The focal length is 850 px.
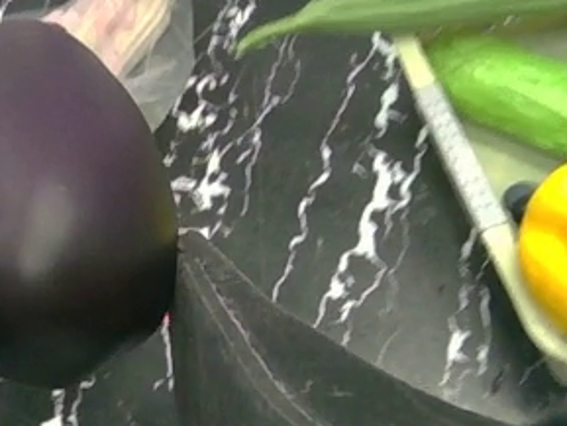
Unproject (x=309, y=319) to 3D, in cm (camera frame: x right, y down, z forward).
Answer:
(1.1, 5.7, 49.1)

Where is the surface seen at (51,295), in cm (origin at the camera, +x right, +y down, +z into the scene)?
(-3.3, 1.2, 11.9)

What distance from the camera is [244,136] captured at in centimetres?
54.1

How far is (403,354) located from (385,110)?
0.145 metres

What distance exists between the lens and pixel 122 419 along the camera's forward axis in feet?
1.582

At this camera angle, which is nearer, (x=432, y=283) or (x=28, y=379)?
(x=28, y=379)

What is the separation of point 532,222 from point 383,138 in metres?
0.166

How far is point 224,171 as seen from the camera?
53.4cm

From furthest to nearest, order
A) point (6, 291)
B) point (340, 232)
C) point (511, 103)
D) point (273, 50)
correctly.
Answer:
point (273, 50), point (340, 232), point (511, 103), point (6, 291)

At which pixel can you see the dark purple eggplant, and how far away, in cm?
(46, 199), 12.0 cm

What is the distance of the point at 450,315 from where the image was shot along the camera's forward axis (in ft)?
1.575

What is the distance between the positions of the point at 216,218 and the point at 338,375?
434 millimetres

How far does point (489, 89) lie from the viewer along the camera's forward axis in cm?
47.6

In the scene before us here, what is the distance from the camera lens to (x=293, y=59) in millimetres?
558

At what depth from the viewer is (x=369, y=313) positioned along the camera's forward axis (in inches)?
19.16

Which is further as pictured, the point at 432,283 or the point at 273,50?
the point at 273,50

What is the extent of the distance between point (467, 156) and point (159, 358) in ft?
0.659

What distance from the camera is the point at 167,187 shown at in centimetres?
13.7
